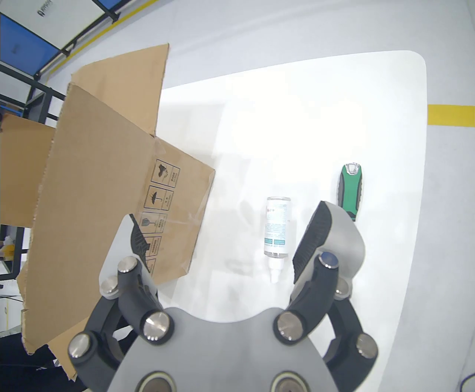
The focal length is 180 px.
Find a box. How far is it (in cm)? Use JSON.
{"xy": [108, 169], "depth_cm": 17.8}
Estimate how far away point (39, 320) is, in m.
0.143
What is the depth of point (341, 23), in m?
0.931
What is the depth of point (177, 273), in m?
0.347
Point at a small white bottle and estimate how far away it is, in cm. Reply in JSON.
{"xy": [277, 207], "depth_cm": 30.6}
